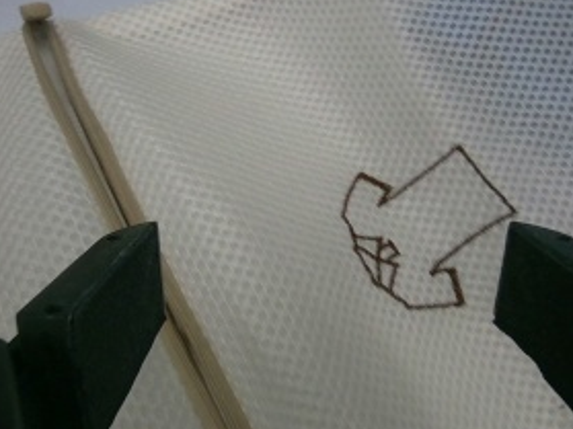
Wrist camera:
Prompt: Distance of pixel <444, 230> from the lens? Use meters. Tell me briefly.
Response: The picture puts pixel <444, 230> at a depth of 0.167 m.

Prompt: Tell me the distance from the viewpoint to pixel <113, 173>. Use meters. Tell me briefly.
Response: The camera is separated from pixel <113, 173> by 0.157 m.

Prompt: Quick one: depth of pixel <177, 403>? Use meters. Tell me briefly.
Response: The camera is separated from pixel <177, 403> by 0.139 m.

